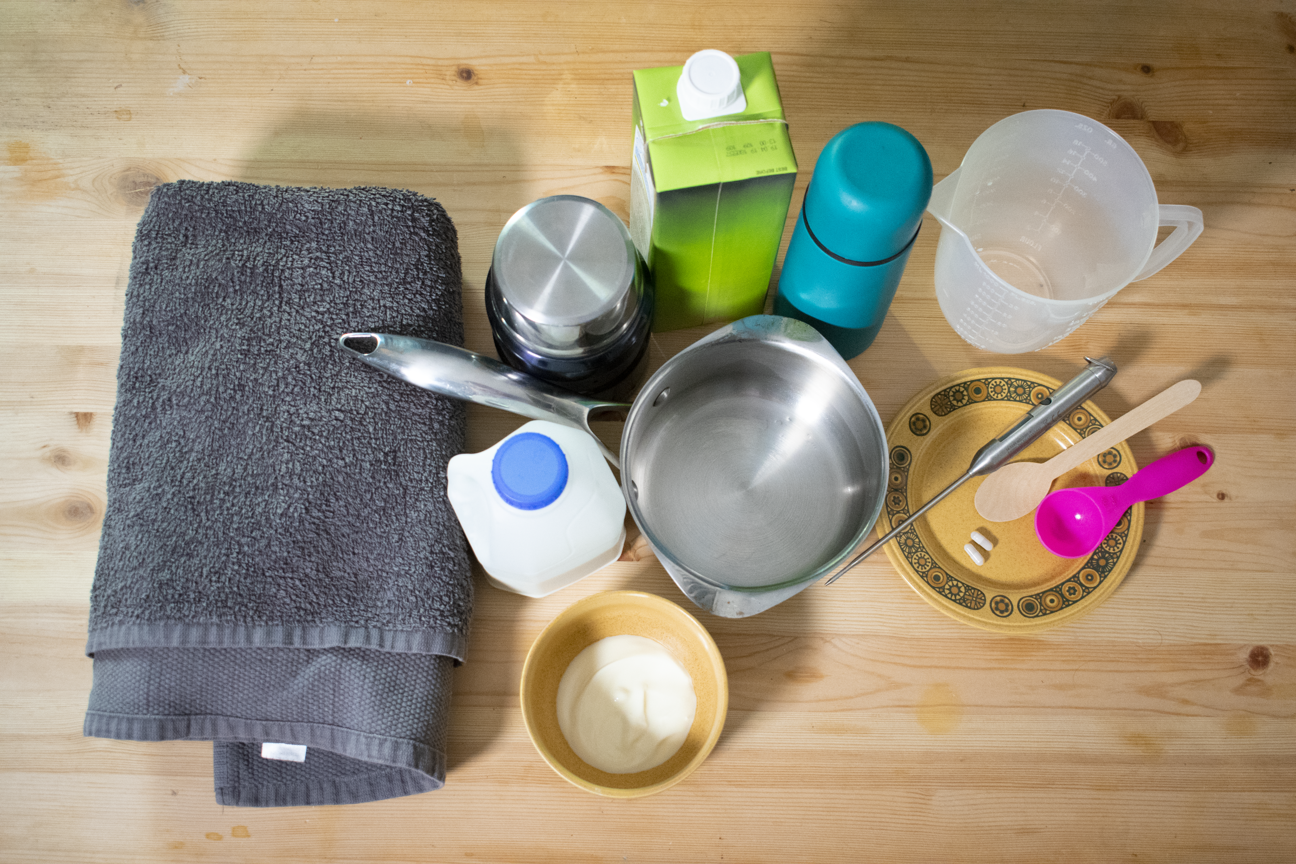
**In the actual world, the clear plastic measuring jug located at 1046,229 is how far from the folded gray towel located at 281,496 in cm?**
About 52.2 centimetres apart.

**what's the real distance the patterned ceramic plate located at 1017,548 to the stainless steel saucepan located at 712,451
In cm, please.**
Around 20.5 centimetres, point to point.

**Out of the clear plastic measuring jug and the green milk carton, which is closer in?**
The green milk carton is closer to the camera.

**Estimate the distance that separates the metal thermometer probe located at 1014,440 and the green milk carton located at 710,185. In cm, please.**
About 23.7 centimetres apart.

**The spot at 978,192 to the spot at 721,467, how far in cm?**
Around 25.4 centimetres.

